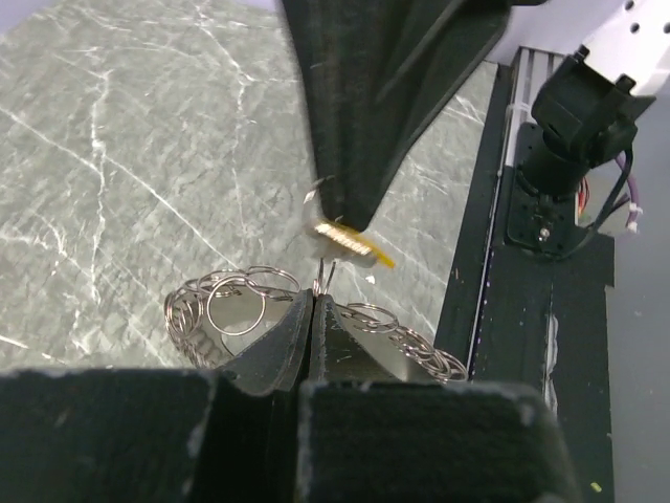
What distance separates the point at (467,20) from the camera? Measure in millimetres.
The point at (467,20) sits about 116 millimetres away.
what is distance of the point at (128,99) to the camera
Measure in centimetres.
It's about 53.1 centimetres away.
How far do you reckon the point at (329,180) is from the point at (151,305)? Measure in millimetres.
Approximately 319 millimetres.
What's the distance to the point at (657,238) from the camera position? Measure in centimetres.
Around 44.2 centimetres.
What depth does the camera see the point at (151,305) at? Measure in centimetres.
Roughly 37.6 centimetres from the viewpoint.
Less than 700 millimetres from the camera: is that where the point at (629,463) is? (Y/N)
Y.
